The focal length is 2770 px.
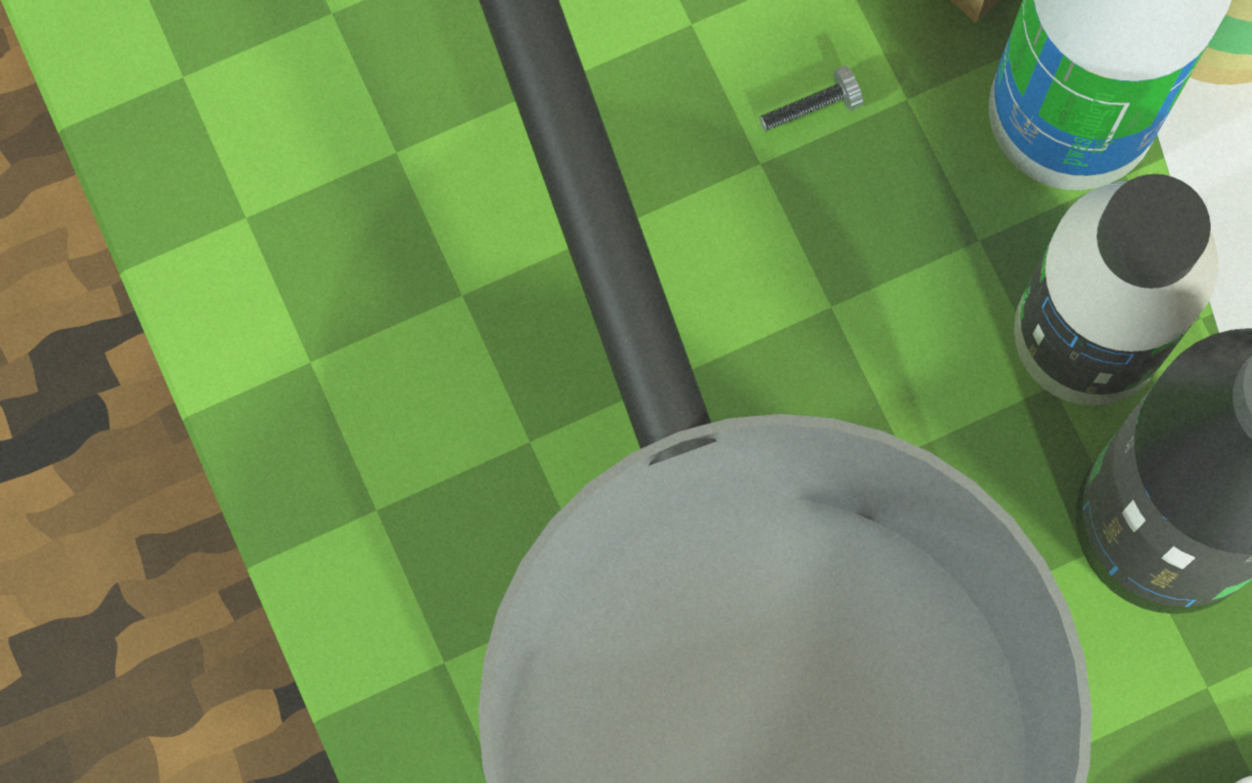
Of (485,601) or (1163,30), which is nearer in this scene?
(1163,30)

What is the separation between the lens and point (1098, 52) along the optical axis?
787 millimetres

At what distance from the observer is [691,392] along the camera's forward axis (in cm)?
79.0

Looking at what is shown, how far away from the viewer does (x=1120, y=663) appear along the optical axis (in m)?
0.865

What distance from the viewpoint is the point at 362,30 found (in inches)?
36.02

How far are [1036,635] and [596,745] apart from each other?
5.59 inches

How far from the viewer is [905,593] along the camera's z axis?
0.866 m

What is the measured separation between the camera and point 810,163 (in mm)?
904

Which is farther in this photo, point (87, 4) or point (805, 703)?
point (87, 4)

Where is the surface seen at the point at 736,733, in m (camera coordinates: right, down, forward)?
(0.034, 0.106, 0.856)

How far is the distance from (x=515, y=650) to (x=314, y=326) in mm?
139

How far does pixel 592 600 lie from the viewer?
86.6cm

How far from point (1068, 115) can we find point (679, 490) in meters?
0.164

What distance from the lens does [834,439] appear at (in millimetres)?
796

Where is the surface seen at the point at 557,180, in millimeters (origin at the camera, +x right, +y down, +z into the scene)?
(-20, -60, 791)

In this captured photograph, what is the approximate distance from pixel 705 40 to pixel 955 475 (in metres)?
0.203

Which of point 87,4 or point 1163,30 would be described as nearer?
point 1163,30

